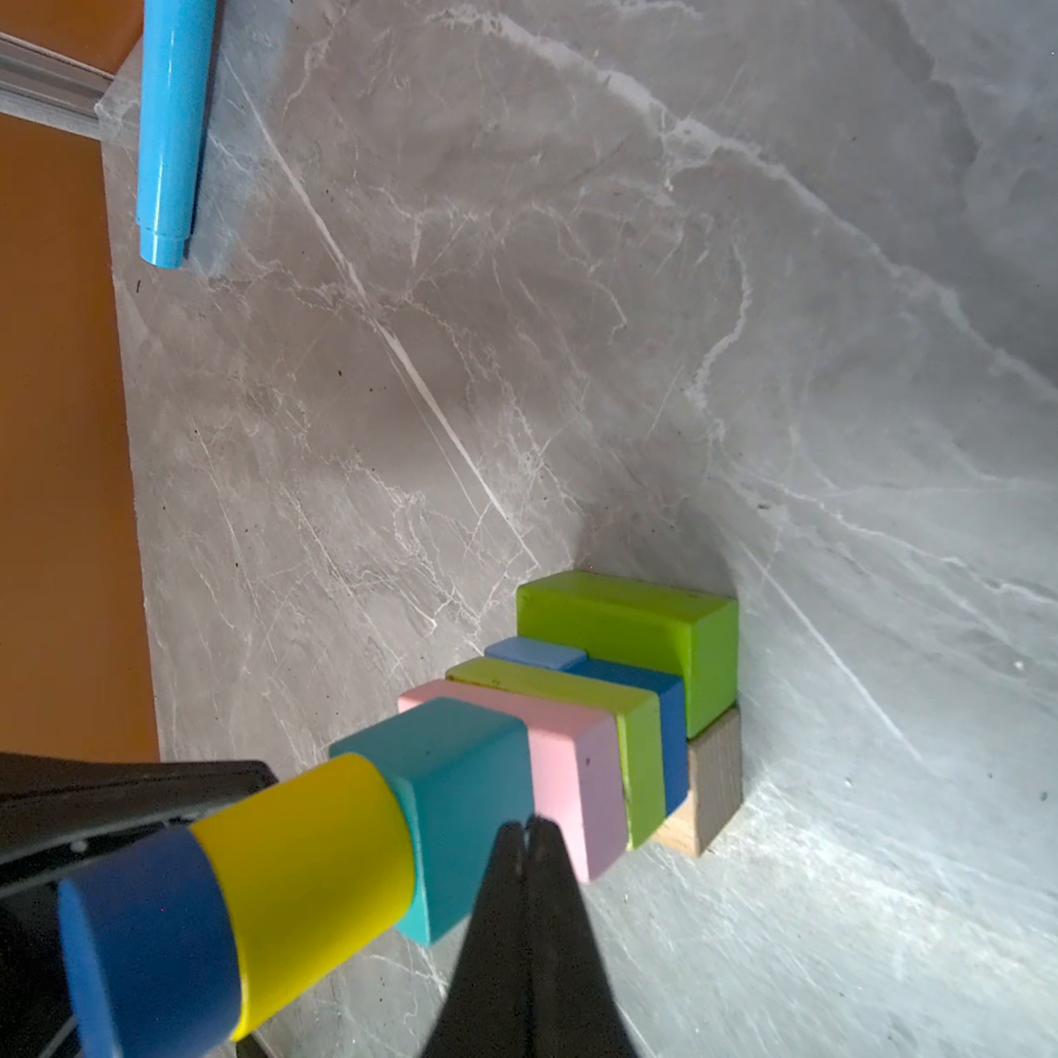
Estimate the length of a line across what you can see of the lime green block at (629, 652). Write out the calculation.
True size ≈ 6.5 cm
Endpoints: (519, 633), (736, 672)
Size in the image = √((736 − 519)² + (672 − 633)²) = 220 px
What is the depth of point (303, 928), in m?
0.09
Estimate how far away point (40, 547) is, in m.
0.52
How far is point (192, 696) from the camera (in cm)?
49.2
